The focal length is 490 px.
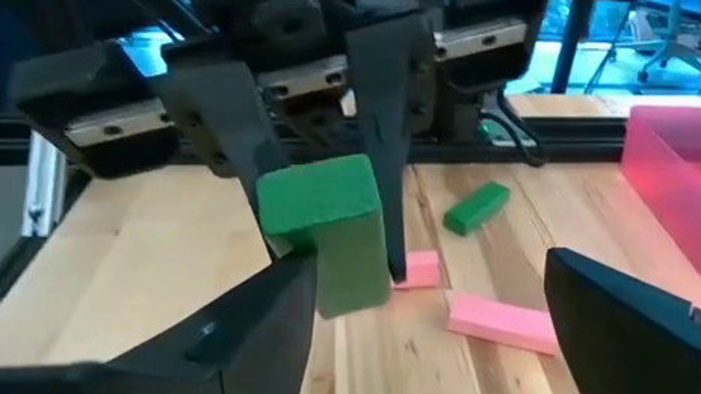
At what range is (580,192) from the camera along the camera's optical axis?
1.540ft

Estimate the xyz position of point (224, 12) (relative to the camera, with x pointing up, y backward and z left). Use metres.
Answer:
(0.062, -0.168, 0.042)

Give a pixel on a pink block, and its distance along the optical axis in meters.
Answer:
[502, 322], 0.320 meters

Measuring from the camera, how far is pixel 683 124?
1.607ft

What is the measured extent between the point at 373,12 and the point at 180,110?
0.075 metres

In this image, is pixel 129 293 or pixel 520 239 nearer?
pixel 129 293

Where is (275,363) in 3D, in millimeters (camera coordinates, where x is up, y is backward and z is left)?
(-27, -81, 12)

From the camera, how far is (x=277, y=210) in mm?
103

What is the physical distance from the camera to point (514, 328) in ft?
1.035

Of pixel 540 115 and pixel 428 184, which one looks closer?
pixel 428 184

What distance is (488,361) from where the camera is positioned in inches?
12.28

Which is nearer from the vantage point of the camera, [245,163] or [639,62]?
[245,163]

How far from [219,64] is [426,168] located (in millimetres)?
365

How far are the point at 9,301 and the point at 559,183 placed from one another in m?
0.468

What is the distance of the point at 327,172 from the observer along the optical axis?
10.6cm

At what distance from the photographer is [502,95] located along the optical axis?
1.647 feet

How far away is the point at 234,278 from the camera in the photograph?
376 mm

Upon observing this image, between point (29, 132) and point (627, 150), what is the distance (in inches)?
24.11
